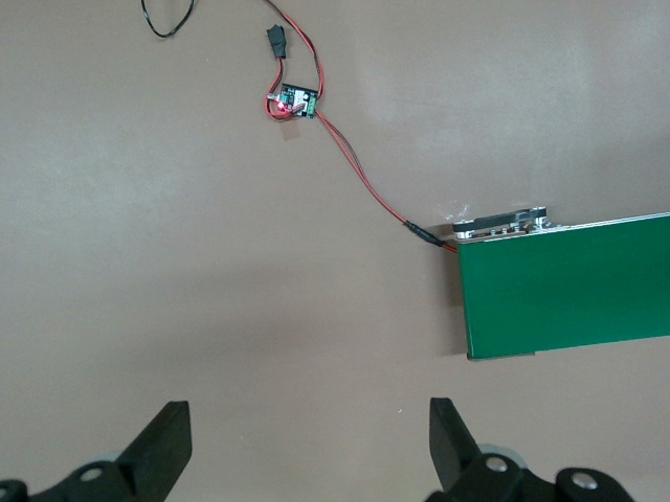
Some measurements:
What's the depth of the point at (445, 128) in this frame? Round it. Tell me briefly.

The point at (445, 128) sits about 21 in away.

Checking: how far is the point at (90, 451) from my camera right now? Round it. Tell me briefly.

Roughly 26 in.

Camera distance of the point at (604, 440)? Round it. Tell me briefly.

I'd say 23 in.

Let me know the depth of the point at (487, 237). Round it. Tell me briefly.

Around 19 in.

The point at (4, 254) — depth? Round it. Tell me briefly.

I'd say 24 in.

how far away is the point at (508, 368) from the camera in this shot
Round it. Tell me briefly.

The point at (508, 368) sits about 23 in away.

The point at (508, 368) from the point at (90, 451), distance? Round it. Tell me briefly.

Just about 26 in.

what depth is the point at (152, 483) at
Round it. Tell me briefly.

The camera is 5 in from the point at (152, 483).

